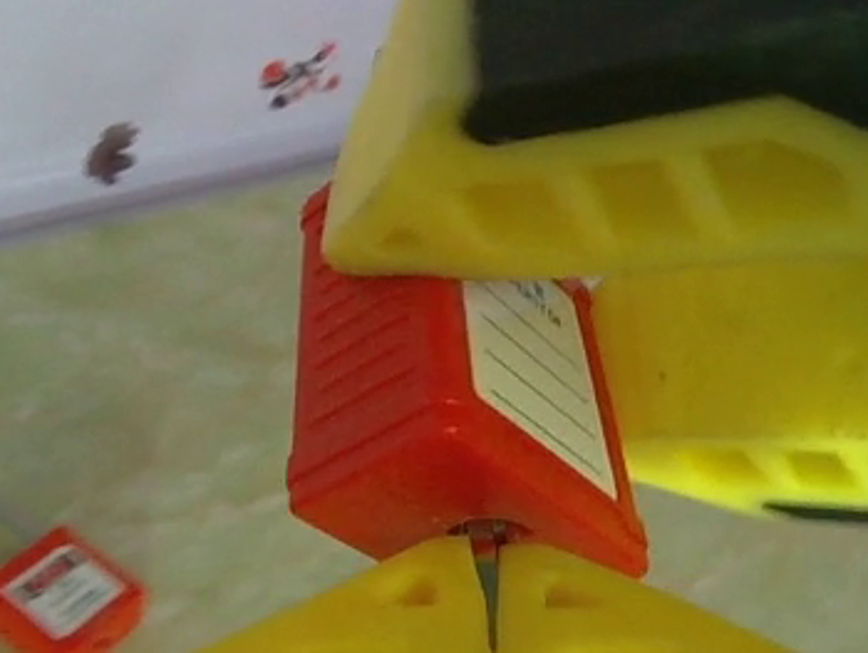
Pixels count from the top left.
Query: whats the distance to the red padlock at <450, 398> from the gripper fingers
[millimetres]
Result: 17
